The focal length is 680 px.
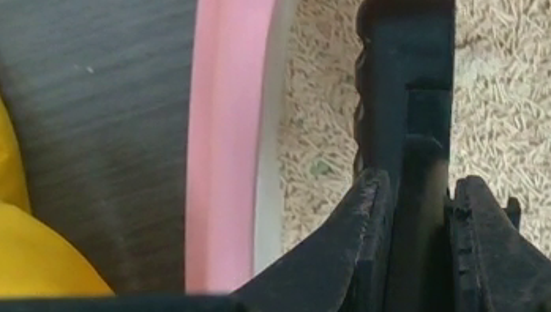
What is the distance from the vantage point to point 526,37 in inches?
11.46

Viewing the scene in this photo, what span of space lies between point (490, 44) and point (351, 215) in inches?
8.13

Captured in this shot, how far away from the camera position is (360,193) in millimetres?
127

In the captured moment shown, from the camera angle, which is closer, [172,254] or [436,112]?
[436,112]

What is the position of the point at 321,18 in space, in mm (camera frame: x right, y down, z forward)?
(21, -62, 307)

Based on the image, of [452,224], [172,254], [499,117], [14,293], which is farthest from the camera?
[172,254]

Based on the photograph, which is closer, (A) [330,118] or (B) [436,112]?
(B) [436,112]

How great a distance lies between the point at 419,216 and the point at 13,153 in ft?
0.878

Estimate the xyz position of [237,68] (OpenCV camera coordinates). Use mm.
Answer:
(-9, -24, 190)

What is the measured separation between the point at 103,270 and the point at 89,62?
0.101 metres

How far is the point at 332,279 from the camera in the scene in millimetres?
88

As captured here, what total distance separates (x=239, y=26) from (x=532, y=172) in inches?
7.03

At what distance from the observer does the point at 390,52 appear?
174 millimetres

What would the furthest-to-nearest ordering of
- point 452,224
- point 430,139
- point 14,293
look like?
point 14,293 → point 430,139 → point 452,224

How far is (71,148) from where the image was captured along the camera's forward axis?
357 mm

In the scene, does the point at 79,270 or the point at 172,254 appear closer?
the point at 79,270

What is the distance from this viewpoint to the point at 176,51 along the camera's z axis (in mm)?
340

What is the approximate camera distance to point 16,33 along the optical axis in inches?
13.88

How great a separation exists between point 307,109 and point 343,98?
0.017m

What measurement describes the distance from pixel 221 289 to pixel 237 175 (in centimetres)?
3.2

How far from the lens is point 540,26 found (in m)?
0.289

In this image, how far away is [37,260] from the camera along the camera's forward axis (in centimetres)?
23.5

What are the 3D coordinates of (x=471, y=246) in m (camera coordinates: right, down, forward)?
(0.028, 0.013, 0.096)
